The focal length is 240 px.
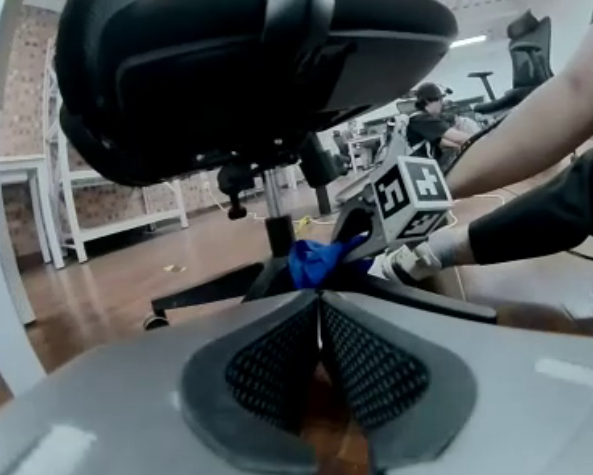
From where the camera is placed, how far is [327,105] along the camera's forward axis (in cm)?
30.2

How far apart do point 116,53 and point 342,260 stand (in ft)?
1.25

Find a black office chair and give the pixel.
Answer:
[250, 50]

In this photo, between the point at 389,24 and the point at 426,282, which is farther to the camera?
the point at 426,282

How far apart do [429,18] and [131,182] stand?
46.7 centimetres

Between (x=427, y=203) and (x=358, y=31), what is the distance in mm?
198

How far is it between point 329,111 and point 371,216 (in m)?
0.17

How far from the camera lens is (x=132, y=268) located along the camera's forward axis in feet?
3.90

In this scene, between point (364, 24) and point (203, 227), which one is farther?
point (203, 227)

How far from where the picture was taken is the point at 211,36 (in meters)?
0.15

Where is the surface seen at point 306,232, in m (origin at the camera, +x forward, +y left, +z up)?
(1.214, -0.051, 0.022)

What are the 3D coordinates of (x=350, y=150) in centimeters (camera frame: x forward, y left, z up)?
(509.1, -121.3, 191.8)

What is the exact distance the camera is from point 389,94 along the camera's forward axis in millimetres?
325

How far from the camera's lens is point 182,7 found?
13.6cm

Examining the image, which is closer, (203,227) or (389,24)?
(389,24)

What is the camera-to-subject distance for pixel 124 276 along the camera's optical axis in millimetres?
1065

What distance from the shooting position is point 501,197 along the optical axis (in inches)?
36.19

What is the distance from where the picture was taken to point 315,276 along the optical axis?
0.37m
